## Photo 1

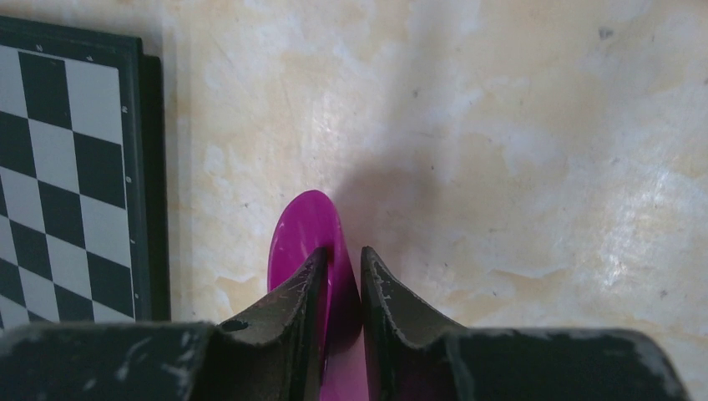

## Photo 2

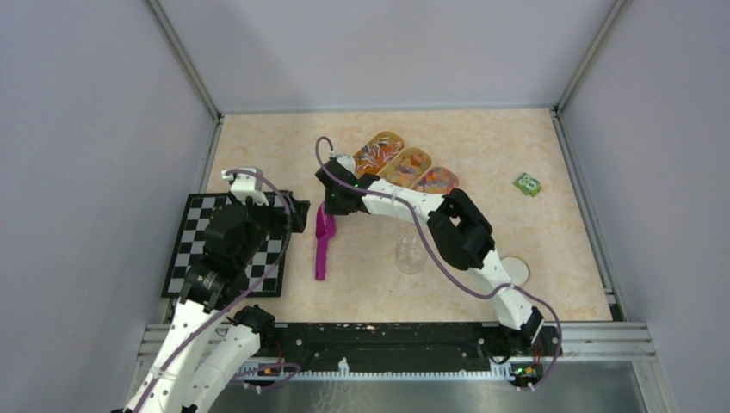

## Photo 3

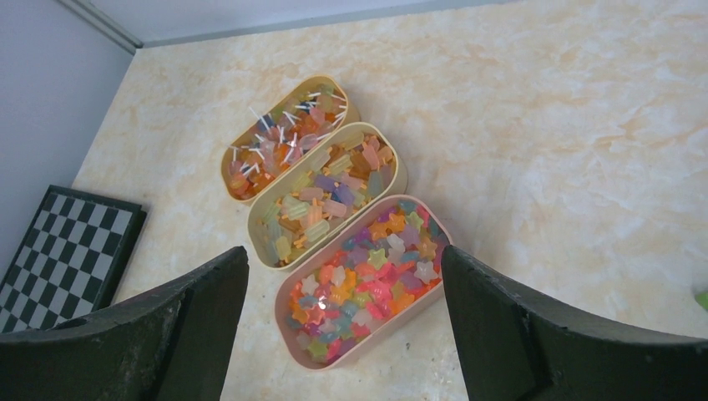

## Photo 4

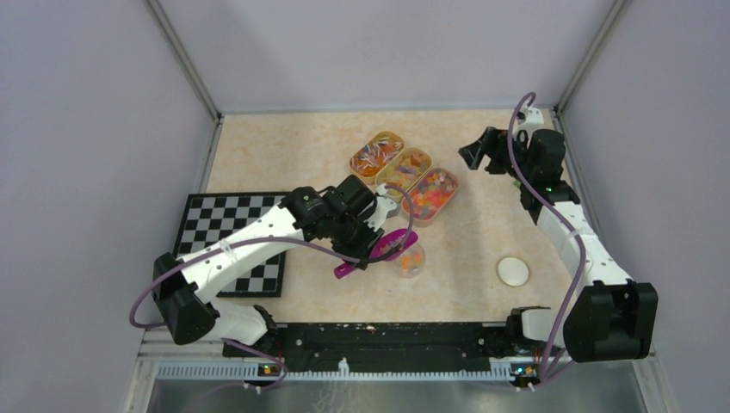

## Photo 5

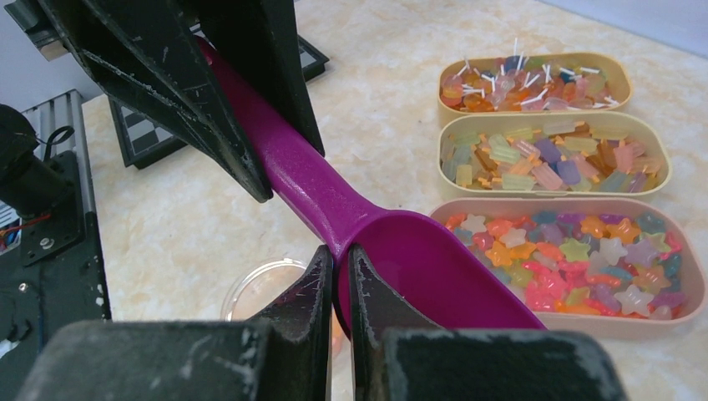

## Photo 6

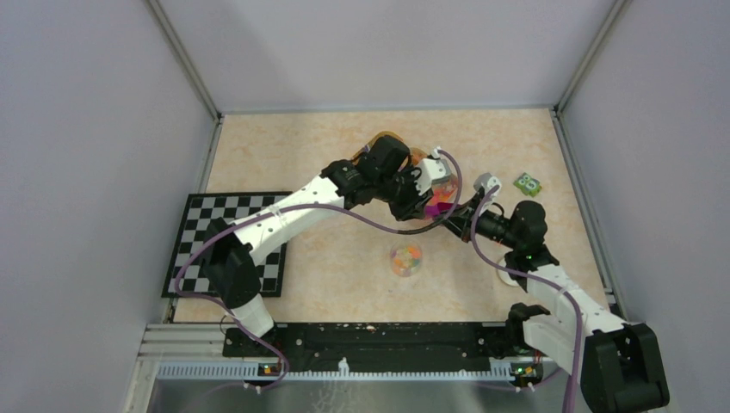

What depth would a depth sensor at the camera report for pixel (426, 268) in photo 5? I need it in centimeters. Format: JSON {"result_cm": 15.0}
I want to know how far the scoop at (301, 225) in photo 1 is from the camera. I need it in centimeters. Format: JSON {"result_cm": 13.8}
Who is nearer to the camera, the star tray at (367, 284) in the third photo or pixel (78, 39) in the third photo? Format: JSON {"result": "star tray at (367, 284) in the third photo"}
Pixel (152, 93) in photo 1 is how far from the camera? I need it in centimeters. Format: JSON {"result_cm": 17.7}
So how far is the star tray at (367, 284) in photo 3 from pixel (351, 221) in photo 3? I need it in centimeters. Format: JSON {"result_cm": 6.4}
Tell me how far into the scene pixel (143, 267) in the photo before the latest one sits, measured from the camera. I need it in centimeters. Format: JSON {"result_cm": 38.8}
